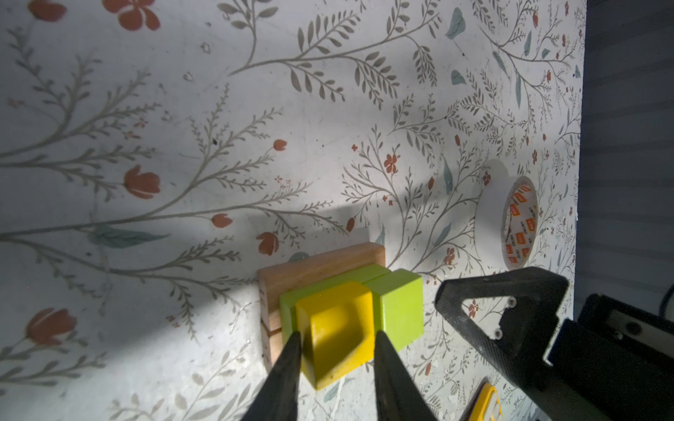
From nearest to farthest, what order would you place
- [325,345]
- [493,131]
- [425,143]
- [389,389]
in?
1. [389,389]
2. [325,345]
3. [425,143]
4. [493,131]

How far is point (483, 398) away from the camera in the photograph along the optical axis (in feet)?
0.843

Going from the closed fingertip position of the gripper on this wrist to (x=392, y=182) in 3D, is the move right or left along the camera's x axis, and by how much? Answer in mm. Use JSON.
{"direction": "right", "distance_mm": 40}

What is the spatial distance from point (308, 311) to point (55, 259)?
0.289 feet

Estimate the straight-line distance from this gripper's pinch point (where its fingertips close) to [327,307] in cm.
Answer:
1.6

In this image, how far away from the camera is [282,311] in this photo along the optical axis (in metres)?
0.107

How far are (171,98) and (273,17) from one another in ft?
0.200

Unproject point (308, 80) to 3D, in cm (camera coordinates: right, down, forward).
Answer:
(-1.6, -6.5, 12.7)

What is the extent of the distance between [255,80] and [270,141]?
27 millimetres

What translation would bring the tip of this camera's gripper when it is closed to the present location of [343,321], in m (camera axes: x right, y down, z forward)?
(0.003, -0.009, 0.001)

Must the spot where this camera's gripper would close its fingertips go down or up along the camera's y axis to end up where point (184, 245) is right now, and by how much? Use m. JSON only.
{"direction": "up", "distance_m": 0.037}

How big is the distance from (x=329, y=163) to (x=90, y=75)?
100 millimetres

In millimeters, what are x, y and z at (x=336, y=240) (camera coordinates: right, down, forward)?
(-1, 17, 145)

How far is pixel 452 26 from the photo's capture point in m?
0.194

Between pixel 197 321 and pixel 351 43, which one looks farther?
pixel 351 43

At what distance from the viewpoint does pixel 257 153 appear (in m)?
0.115

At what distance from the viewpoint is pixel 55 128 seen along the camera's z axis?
79 mm

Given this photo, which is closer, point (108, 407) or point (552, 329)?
point (108, 407)

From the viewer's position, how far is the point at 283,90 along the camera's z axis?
4.73 inches

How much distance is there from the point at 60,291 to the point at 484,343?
0.191 m

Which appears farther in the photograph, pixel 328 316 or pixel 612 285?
pixel 612 285

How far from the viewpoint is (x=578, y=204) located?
46.8 centimetres

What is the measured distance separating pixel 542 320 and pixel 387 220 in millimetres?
103

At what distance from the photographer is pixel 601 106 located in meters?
0.422

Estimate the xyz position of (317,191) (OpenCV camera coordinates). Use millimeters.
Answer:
(-11, -10, 135)

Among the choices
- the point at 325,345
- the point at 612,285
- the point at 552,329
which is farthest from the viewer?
the point at 612,285

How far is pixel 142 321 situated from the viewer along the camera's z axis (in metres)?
0.095
